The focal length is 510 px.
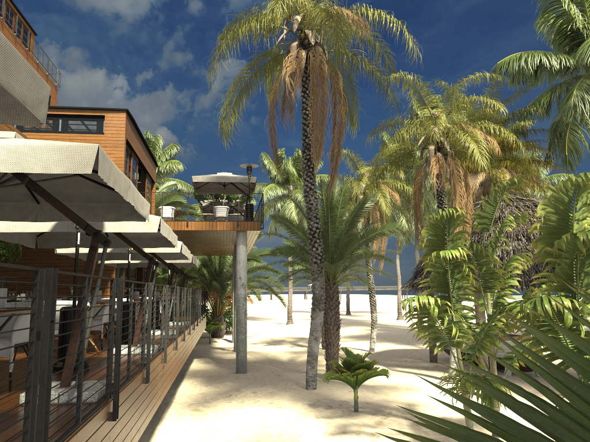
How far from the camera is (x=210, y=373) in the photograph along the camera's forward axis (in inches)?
665

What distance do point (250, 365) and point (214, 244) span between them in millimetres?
5965

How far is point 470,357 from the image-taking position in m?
8.54

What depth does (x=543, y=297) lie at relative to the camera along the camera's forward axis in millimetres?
5263

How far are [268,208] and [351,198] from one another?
20.5m

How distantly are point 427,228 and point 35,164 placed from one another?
20.4ft

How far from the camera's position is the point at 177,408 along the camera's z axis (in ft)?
38.6

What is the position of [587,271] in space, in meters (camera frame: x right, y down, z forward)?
(3.35, 0.70, 5.86)

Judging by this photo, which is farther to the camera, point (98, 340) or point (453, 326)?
point (98, 340)

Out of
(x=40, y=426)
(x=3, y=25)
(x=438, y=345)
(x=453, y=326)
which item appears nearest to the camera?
(x=40, y=426)

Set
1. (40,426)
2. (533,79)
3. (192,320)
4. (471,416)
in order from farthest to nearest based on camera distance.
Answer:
(533,79), (192,320), (40,426), (471,416)

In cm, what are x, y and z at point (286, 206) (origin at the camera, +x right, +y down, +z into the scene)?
(-82, -49, 5021)

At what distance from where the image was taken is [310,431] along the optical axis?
961cm

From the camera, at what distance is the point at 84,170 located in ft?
11.3

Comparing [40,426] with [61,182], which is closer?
[40,426]

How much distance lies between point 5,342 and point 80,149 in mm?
2336

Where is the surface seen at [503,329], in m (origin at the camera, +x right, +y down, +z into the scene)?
(3.33, 1.89, 8.15)

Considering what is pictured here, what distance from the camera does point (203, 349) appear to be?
24030 mm

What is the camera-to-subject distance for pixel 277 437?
928 centimetres

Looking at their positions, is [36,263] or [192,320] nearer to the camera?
[192,320]

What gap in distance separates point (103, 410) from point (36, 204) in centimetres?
276

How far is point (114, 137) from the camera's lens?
1726 centimetres

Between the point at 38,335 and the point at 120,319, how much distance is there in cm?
176
